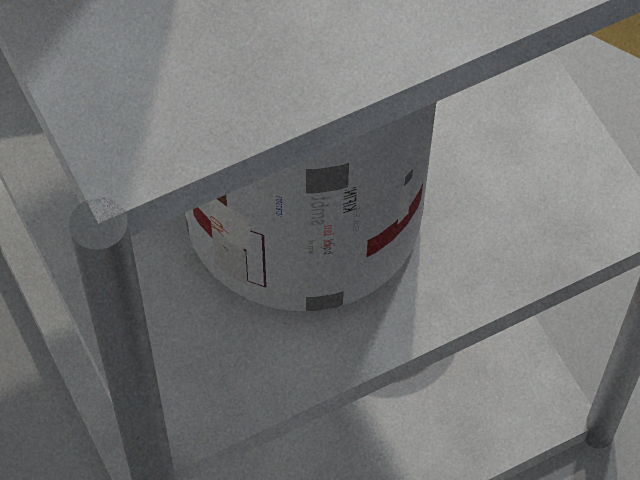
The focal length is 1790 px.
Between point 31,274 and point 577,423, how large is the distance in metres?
0.261

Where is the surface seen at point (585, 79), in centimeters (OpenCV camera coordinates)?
(13.4, -8.1, 90.2)

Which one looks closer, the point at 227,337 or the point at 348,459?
the point at 227,337

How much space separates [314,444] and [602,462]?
0.131 meters

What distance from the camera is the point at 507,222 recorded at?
0.641 m

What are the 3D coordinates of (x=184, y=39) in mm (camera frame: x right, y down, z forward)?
(-35, -51, 458)

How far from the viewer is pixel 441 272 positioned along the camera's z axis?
0.632 metres

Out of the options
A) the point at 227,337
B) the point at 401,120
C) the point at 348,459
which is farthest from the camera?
the point at 348,459

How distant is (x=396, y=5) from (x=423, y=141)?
0.103m

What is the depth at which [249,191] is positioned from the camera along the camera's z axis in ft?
1.801

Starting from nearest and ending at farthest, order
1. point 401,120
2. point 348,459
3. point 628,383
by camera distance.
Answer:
1. point 401,120
2. point 628,383
3. point 348,459

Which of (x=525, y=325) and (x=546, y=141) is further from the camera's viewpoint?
(x=525, y=325)

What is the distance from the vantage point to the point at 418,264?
633mm

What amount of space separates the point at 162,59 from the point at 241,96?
23mm

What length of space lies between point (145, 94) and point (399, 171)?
0.418 feet

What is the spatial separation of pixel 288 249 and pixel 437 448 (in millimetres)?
245

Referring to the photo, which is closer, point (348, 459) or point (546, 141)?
point (546, 141)

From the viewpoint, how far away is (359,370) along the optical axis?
61.4 cm

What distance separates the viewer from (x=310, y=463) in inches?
31.18

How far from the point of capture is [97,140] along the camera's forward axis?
444mm

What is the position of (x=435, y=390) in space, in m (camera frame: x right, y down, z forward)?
(0.052, 0.068, 0.809)

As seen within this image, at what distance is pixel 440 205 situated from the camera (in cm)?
64.4

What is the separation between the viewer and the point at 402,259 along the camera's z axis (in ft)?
2.039
